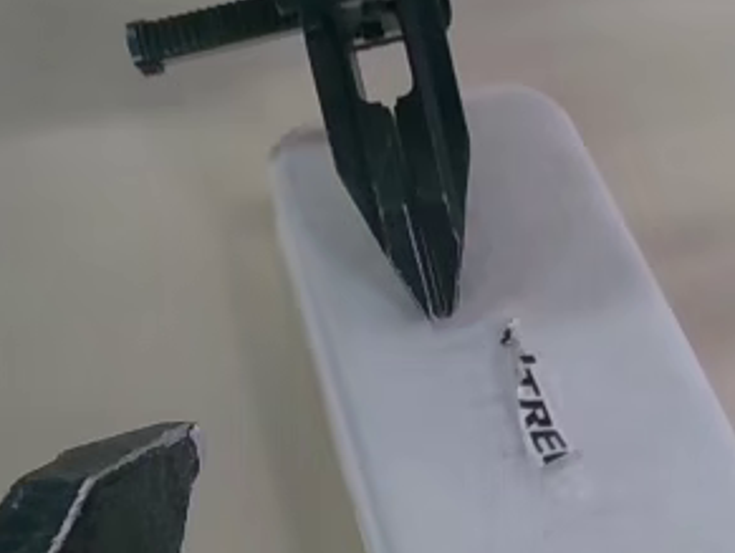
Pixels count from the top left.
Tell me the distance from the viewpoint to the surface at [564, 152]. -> 28.6 centimeters
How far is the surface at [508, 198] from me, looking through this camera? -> 28.0 centimeters
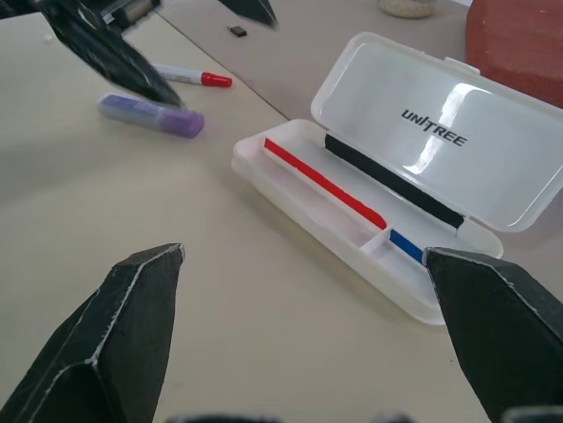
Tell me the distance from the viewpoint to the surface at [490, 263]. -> 7.5 centimeters
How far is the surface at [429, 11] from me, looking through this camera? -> 55.1 centimeters
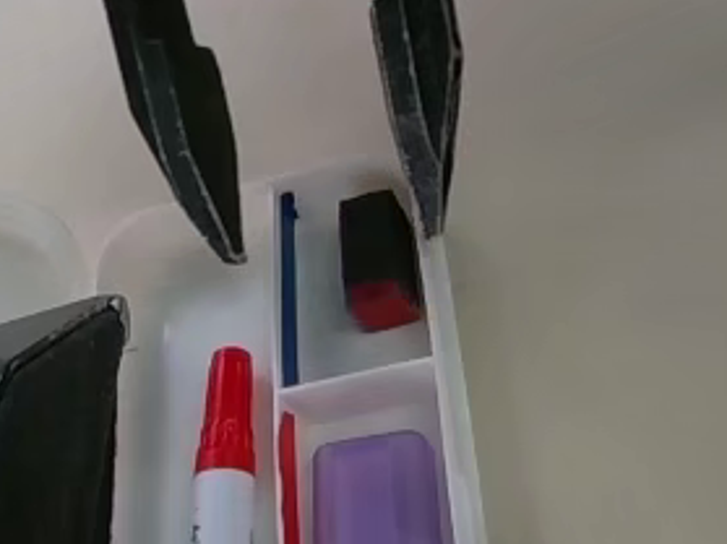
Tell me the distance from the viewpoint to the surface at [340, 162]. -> 27.4 centimeters
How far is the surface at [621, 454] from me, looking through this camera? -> 21.2 centimeters
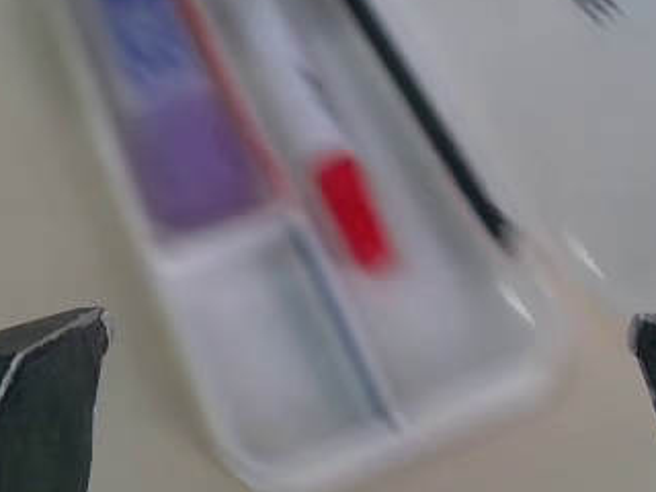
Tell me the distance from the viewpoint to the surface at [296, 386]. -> 19.3 centimeters
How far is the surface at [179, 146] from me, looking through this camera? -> 21.0 centimeters
